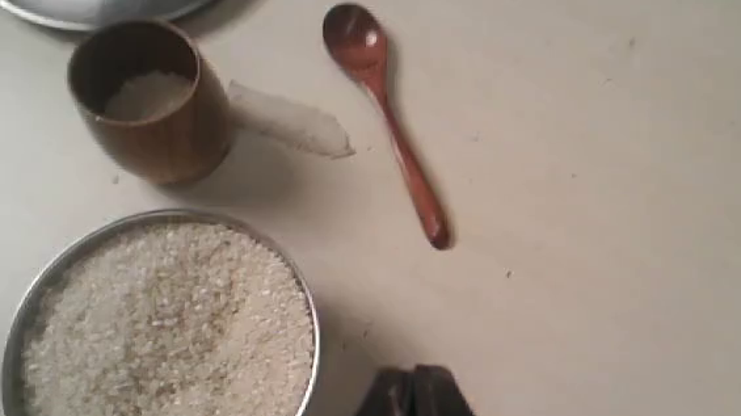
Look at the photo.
* **more distant of the cup / the spoon:** spoon
* **the spoon at (354, 34) → the cup at (179, 143) length (meters):** 0.15
* **width across the cup (meters):** 0.07
